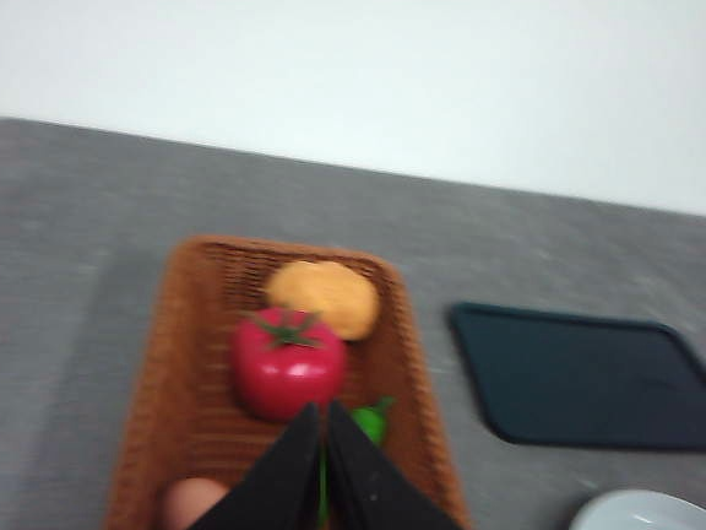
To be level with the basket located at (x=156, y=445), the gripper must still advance 6.8 inches.
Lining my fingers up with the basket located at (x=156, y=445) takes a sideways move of 3.9 inches left.
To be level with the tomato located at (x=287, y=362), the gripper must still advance 8.7 inches.
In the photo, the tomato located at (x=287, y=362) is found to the left of the gripper.
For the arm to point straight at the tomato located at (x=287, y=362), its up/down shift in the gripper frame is 4.2 inches down.
